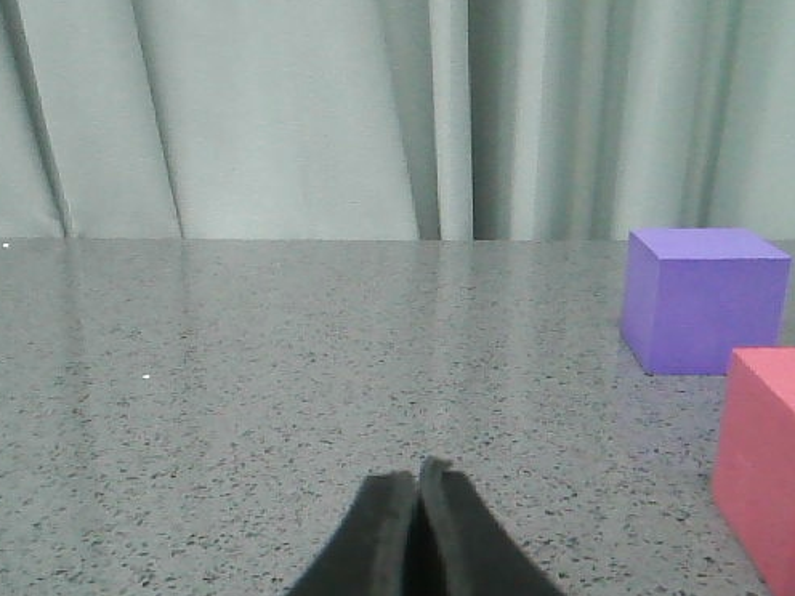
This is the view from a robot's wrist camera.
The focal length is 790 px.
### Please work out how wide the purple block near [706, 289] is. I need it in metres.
About 0.078 metres, judging by the image.

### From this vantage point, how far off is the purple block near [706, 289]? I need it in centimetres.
I'd say 37.4 centimetres.

